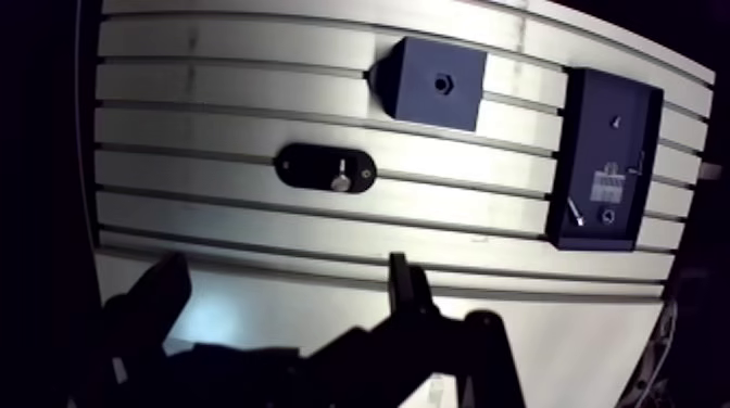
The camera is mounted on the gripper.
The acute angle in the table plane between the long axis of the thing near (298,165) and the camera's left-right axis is 8 deg.
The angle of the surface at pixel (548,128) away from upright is 90 deg.
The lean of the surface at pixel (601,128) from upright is 90 deg.
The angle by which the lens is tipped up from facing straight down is 16 deg.
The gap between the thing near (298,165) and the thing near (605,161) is 20 cm.
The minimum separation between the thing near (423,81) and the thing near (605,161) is 13 cm.
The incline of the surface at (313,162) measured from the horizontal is 17 deg.
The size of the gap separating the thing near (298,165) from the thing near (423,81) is 5 cm.
